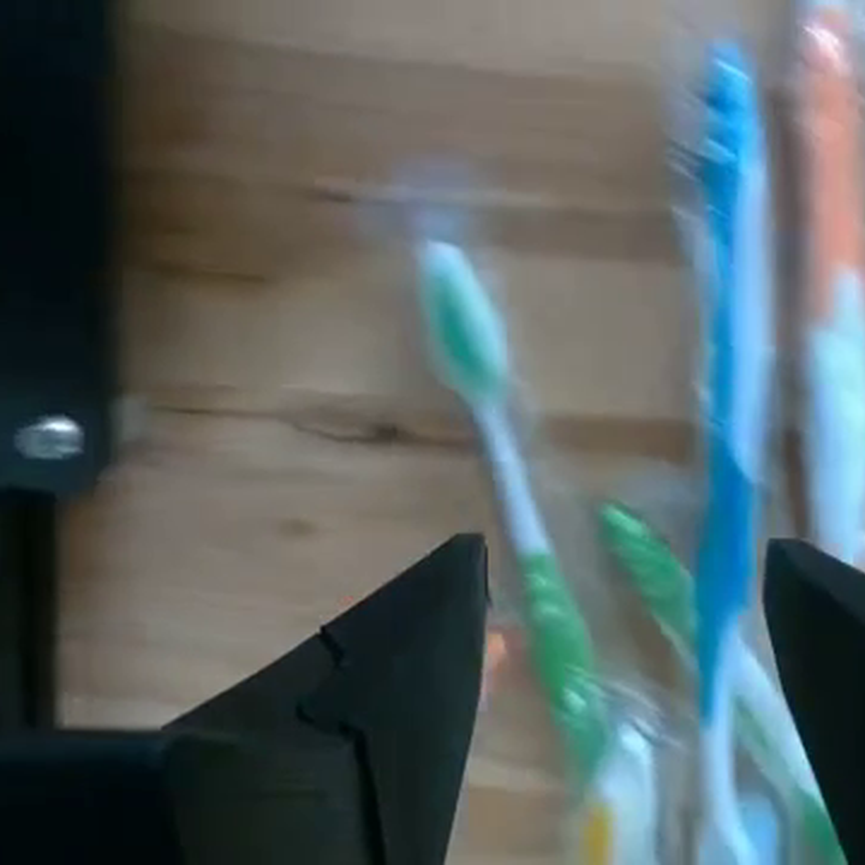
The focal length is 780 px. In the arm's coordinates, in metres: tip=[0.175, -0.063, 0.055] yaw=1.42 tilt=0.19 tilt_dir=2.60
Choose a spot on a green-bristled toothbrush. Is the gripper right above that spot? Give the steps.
Green-bristled toothbrush: pixel (645, 553)
Spot straight below the gripper: (579, 485)
Offset right in the picture ≈ 0.013 m
Offset up in the picture ≈ -0.014 m
Picture right, in the arm's axes = (cos(yaw), sin(yaw)) = (cos(1.42), sin(1.42)) = (0.150, 0.989)
Picture up, in the arm's axes = (-sin(yaw), cos(yaw)) = (-0.989, 0.150)
Move = offset right · picture right + offset up · picture up = 0.013 · (0.150, 0.989) + (-0.014) · (-0.989, 0.150) = (0.016, 0.011) m
Goal = tip + move = (0.175, -0.063) + (0.016, 0.011) = (0.191, -0.052) m
Length of the move = √(0.016² + 0.011²) = 0.019 m
Lined up (within 0.02 m)? 0.019 < 0.02, so yes
